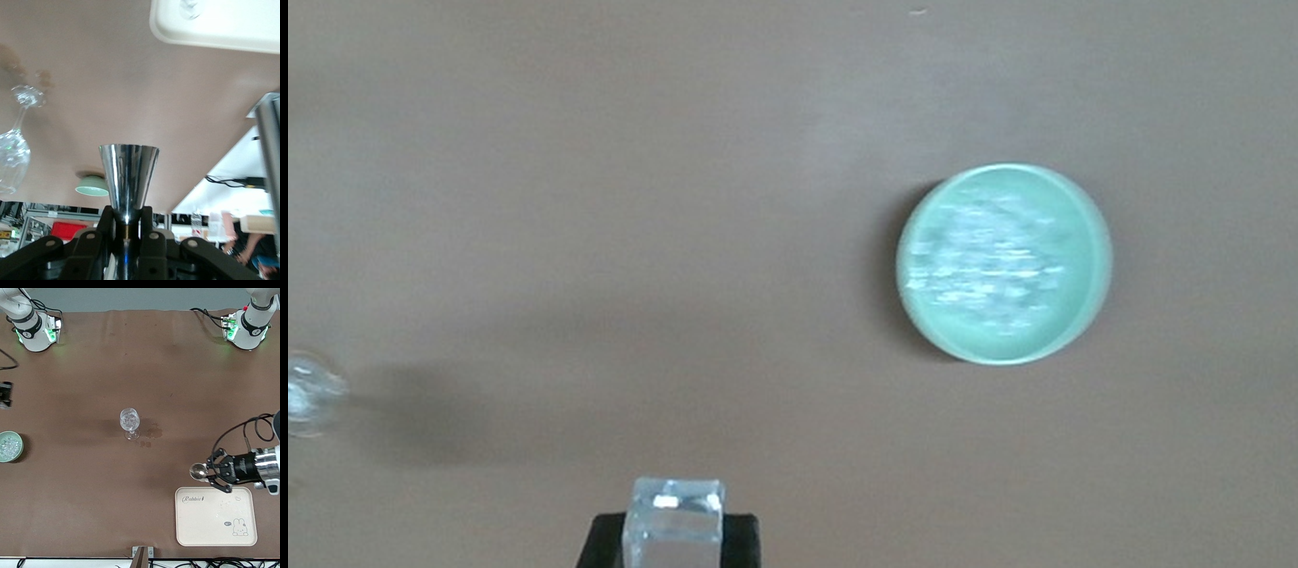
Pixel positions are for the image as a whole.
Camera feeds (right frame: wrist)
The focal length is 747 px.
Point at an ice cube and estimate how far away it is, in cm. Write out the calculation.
Pixel: (675, 555)
Edge pixels: (623, 555), (718, 558)
Span in the image = √((718 - 623)² + (558 - 555)²) = 95 px
Physical span ≈ 1.9 cm
Distance = focal length × physical span / span in the image = 747 × 1.9 / 95 = 14.9 cm
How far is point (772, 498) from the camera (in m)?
0.57
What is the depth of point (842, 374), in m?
0.56
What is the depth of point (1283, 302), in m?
0.54
